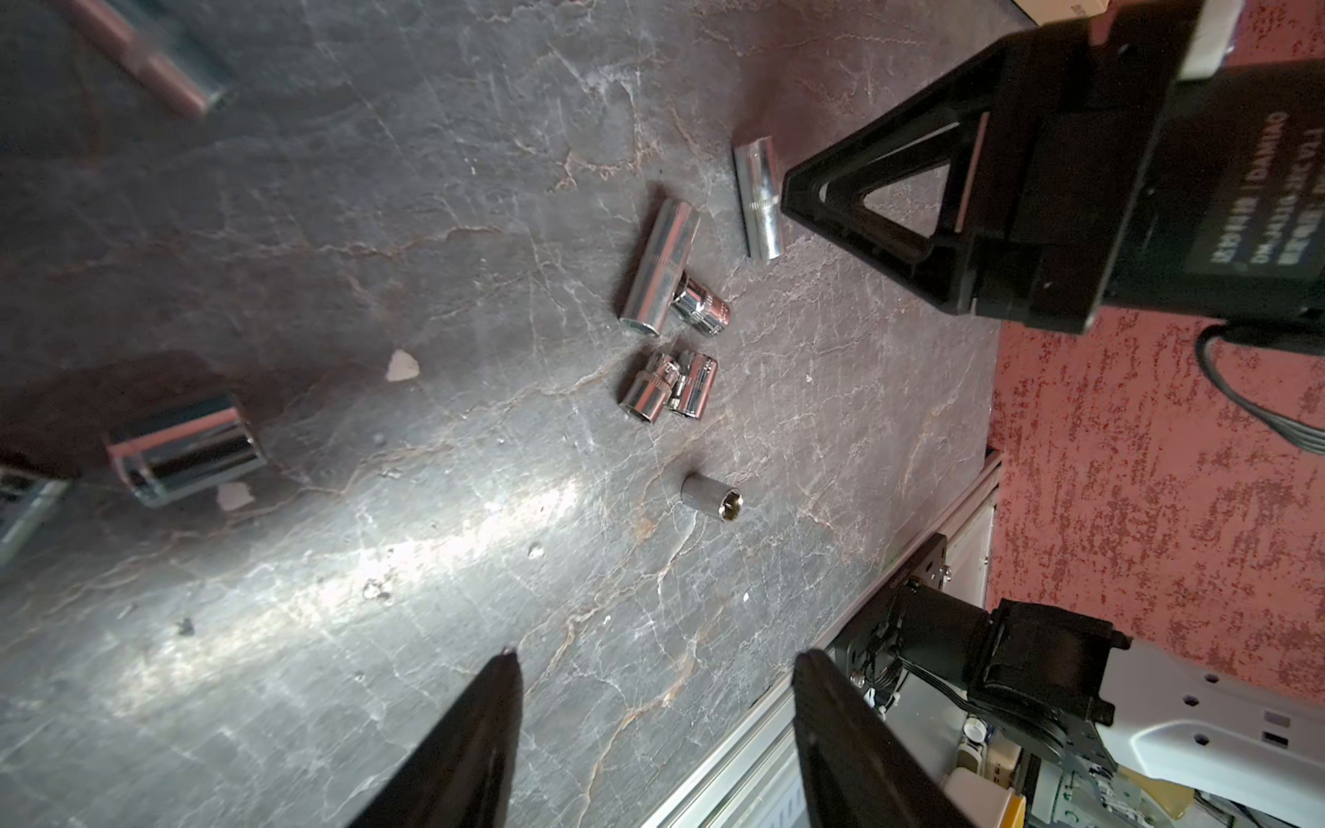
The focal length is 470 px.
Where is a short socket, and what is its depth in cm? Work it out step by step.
Location: (651, 392)
Edges: (636, 417), (670, 357)
Apparent size = sqrt((670 - 636)^2 + (417 - 357)^2) = 69 px
Actual size: about 2.7 cm
Distance = focal length * actual size / apparent size = 470 * 2.7 / 69 = 18.4 cm
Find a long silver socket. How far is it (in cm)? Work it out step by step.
Location: (664, 257)
Edges: (638, 330), (685, 202)
Apparent size = sqrt((685 - 638)^2 + (330 - 202)^2) = 136 px
Actual size: about 5.0 cm
Distance = focal length * actual size / apparent size = 470 * 5.0 / 136 = 17.3 cm
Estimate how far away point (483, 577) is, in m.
0.162
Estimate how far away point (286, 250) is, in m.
0.115
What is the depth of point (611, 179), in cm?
17.1
